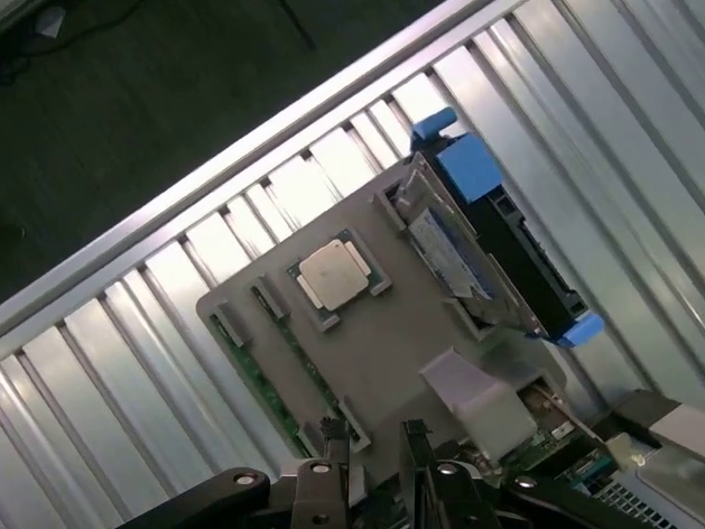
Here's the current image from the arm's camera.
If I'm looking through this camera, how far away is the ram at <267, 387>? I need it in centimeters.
~32.5 cm
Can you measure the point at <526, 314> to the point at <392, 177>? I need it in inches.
~7.0 in
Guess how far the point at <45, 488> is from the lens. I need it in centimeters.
~34.5 cm
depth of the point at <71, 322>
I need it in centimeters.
~35.1 cm
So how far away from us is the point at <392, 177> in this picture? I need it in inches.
~13.5 in
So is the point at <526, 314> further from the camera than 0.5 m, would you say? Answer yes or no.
no
